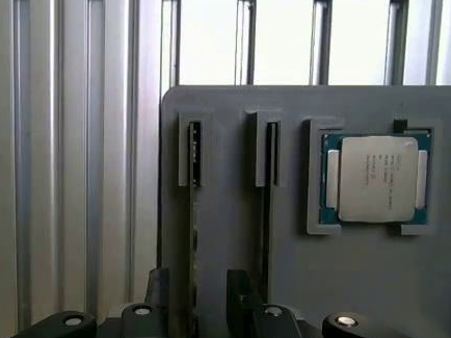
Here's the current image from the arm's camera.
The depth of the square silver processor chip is 0.20 meters.
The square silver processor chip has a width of 0.04 meters.
